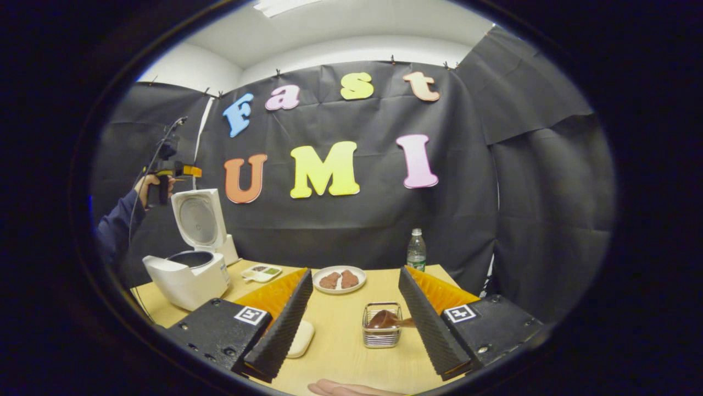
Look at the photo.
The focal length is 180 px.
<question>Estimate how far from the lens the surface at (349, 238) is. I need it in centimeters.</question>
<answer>83.7 centimeters</answer>
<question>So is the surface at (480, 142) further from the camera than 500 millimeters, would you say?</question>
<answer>yes</answer>
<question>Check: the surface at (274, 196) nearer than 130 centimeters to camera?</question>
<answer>yes</answer>
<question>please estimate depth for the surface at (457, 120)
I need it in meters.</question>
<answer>0.749 meters</answer>
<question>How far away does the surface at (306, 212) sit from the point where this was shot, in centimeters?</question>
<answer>86.6 centimeters</answer>
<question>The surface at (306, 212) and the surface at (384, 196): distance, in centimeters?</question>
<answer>39.6 centimeters</answer>
